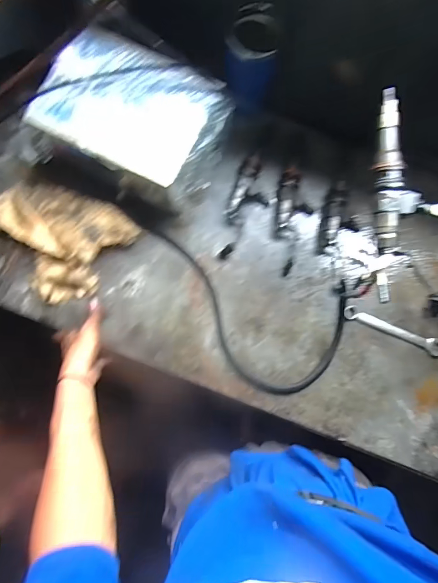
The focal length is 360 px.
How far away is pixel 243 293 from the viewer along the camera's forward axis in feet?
2.05

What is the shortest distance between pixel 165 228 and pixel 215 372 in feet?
0.86

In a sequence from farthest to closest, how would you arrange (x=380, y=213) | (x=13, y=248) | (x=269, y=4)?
(x=13, y=248) → (x=269, y=4) → (x=380, y=213)

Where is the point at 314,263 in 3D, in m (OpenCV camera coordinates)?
(0.169, -0.049, 0.640)

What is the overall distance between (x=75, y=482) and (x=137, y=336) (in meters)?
0.24

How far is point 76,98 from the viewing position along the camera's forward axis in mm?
548

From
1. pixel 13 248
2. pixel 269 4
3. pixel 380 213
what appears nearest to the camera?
pixel 380 213

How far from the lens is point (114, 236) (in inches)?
23.82

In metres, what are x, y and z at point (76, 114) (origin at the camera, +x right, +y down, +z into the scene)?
(-0.215, -0.268, 0.547)

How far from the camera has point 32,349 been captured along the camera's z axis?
1505 millimetres

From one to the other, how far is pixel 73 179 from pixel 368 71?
492mm

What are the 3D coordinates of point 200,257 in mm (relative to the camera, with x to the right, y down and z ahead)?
(-33, -59, 630)

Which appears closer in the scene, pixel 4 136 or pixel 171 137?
pixel 171 137

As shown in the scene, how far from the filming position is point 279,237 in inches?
25.21

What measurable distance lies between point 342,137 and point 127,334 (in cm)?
49.8

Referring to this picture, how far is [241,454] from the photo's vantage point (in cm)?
58.2

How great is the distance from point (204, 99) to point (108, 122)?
151mm

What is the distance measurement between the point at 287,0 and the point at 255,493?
64.5 centimetres

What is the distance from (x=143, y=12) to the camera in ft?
1.82

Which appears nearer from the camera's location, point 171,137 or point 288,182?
point 171,137

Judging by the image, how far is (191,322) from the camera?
2.007 feet

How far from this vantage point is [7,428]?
143.4cm

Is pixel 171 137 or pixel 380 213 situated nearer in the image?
pixel 380 213
